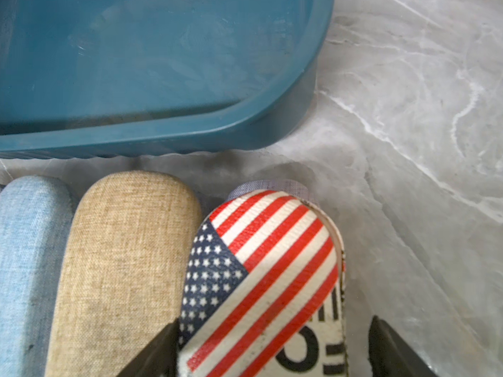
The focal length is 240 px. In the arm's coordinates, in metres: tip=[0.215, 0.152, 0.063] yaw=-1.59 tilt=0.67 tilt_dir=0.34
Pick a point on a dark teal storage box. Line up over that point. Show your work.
Dark teal storage box: at (68, 73)
Spot straight below the gripper: (272, 337)
Gap right in the image ~ -0.209 m
Gap up in the image ~ 0.177 m
Image right, in the arm's axes = (cos(yaw), sin(yaw)) = (cos(-1.59), sin(-1.59)) = (-0.019, -1.000)
Image up, in the arm's axes = (-sin(yaw), cos(yaw)) = (1.000, -0.019)
Move = gap right * image right + gap up * image up = -0.209 * (-0.019, -1.000) + 0.177 * (1.000, -0.019) = (0.181, 0.206) m
Target = tip + move = (0.215, 0.152) + (0.181, 0.206) = (0.396, 0.358) m
Distance to move = sqrt(0.181**2 + 0.206**2) = 0.274 m
Lined up already (within 0.02 m)? 0.274 >= 0.02, so no
